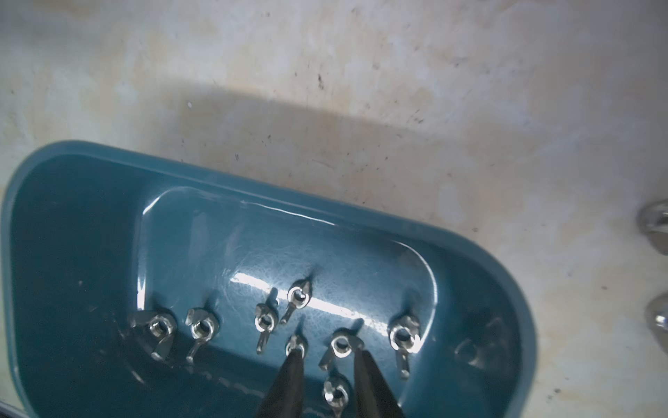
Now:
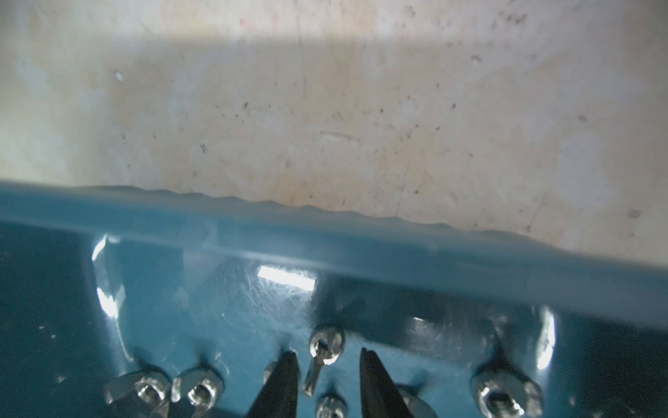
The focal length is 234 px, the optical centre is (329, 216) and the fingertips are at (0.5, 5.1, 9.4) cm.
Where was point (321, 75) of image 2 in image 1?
[316, 128]
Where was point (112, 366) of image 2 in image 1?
[134, 304]
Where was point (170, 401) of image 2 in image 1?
[176, 333]
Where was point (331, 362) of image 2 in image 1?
[301, 307]
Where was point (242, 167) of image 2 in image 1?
[260, 172]
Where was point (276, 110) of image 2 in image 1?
[287, 143]
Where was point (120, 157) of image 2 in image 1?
[177, 153]
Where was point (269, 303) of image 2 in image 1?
[264, 264]
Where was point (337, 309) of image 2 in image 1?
[310, 268]
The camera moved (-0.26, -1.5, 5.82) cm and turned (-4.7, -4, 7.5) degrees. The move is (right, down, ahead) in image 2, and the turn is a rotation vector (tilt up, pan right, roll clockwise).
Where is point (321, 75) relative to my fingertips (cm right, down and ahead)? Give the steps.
Same point in image 1: (316, 128)
Lens distortion: small
With the camera's turn undone = (316, 128) rotated by (4.7, 4, -7.5) degrees = (319, 107)
Shift in y = 107 - 75 = 32 px
Pixels from centre = 107 - 216 = -109 px
Depth = (focal length * move down - pixels from centre * move ahead) / shift = (234 * (-1.5) - (-109) * 5.82) / 32 = (-351 - (-634.38)) / 32 = 283.38 / 32 = 8.9 cm
Right of the camera: about -0.3 cm
Down from the camera: about -5.0 cm
Offset = (right, down, depth) - fingertips = (-0.3, -5.0, 8.9) - (0.5, 5.1, 9.4) = (-0.8, -10.1, -0.5) cm
Would the fingertips close on that exact spot? no
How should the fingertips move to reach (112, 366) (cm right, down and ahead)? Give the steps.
Same point in image 1: (134, 304)
Lens distortion: small
With the camera's turn undone = (134, 304) rotated by (4.7, 4, -7.5) degrees = (176, 300)
Shift in y = 300 - 366 = -66 px
Pixels from centre = 300 - 216 = 84 px
Depth = (focal length * move down - pixels from centre * move ahead) / shift = (234 * (-1.5) - 84 * 5.82) / (-66) = (-351 - 488.88) / (-66) = -839.88 / (-66) = 12.7 cm
Right of the camera: about -11.9 cm
Down from the camera: about 7.6 cm
Offset = (right, down, depth) - fingertips = (-11.9, 7.6, 12.7) - (0.5, 5.1, 9.4) = (-12.4, 2.5, 3.3) cm
Would the fingertips close on that exact spot? no
